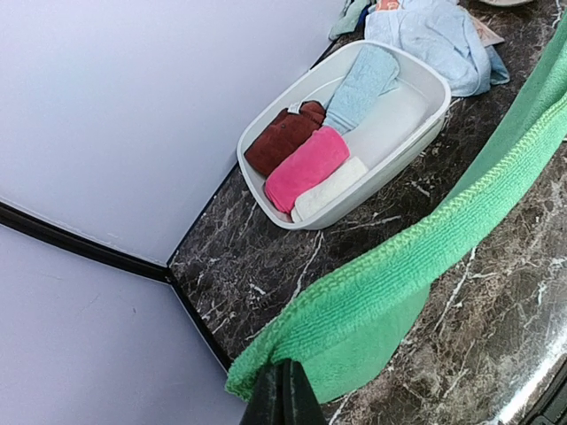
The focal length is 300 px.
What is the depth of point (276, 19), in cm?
58.8
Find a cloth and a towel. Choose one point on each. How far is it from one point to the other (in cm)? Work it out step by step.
Cloth: at (370, 77), depth ~ 47.4 cm
Towel: at (323, 152), depth ~ 47.5 cm
Offset across the image ~ 16.4 cm
Depth offset = 47.5 - 47.4 = 0.1 cm
Distance = sqrt(offset across the image**2 + depth offset**2) = sqrt(16.4**2 + 0.1**2) = 16.4 cm
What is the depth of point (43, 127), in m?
0.417
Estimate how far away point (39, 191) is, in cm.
46.0
